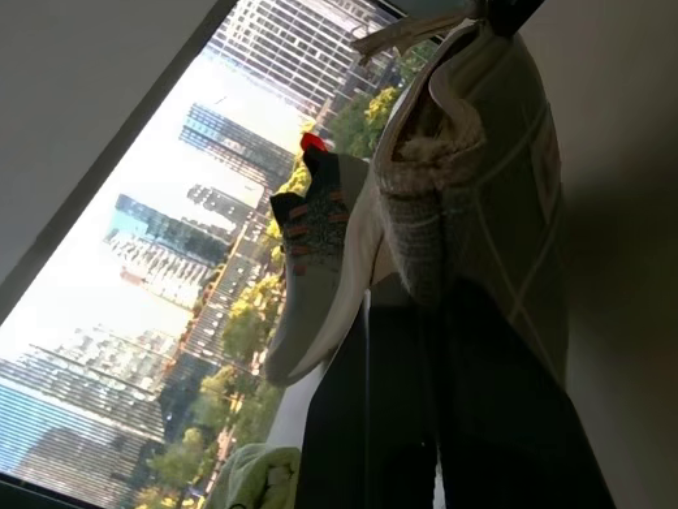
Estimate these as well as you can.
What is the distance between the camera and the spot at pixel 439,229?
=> Approx. 3.0 inches.
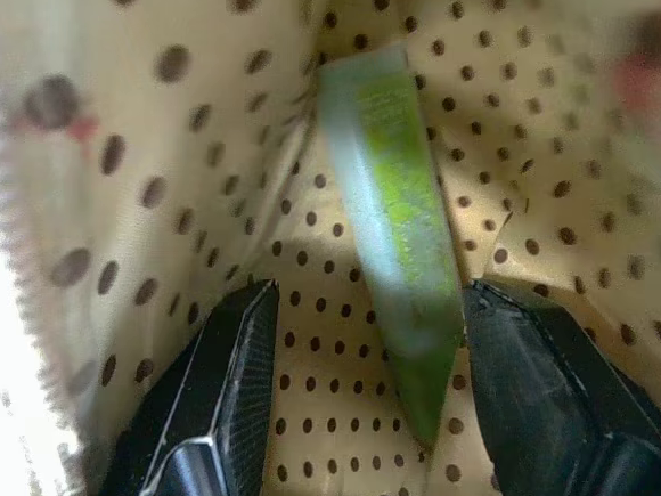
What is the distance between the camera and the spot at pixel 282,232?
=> Approx. 4.3 inches.
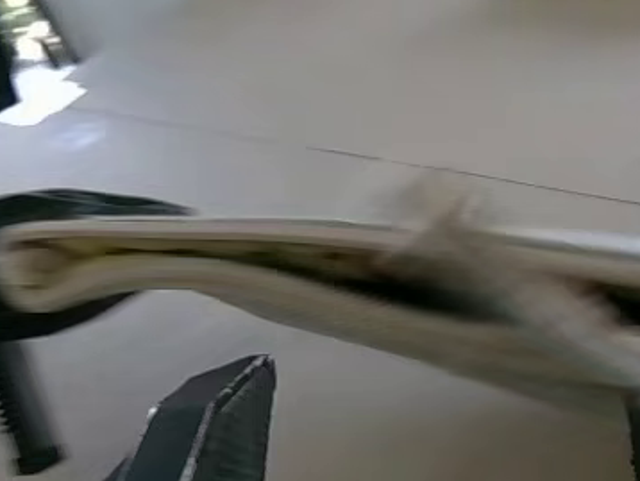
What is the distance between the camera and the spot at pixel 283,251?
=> Approx. 4.6 inches.
